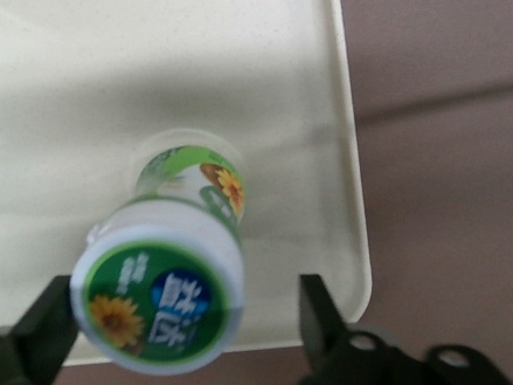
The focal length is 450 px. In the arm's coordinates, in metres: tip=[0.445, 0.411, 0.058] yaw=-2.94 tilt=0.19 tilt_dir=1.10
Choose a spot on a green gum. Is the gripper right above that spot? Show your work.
Green gum: at (165, 275)
Spot straight below the gripper: (191, 285)
Error right in the image ~ -0.004 m
Error up in the image ~ 0.017 m
Image right, in the arm's axes = (cos(yaw), sin(yaw)) = (cos(-2.94), sin(-2.94)) = (-0.980, -0.200)
Image up, in the arm's axes = (-sin(yaw), cos(yaw)) = (0.200, -0.980)
Move = error right * image right + error up * image up = -0.004 * (-0.980, -0.200) + 0.017 * (0.200, -0.980) = (0.007, -0.016) m
Target = tip + move = (0.445, 0.411) + (0.007, -0.016) = (0.452, 0.395) m
Length of the move = sqrt(0.007**2 + (-0.016)**2) = 0.017 m
Lined up (within 0.02 m)? 0.017 < 0.02, so yes
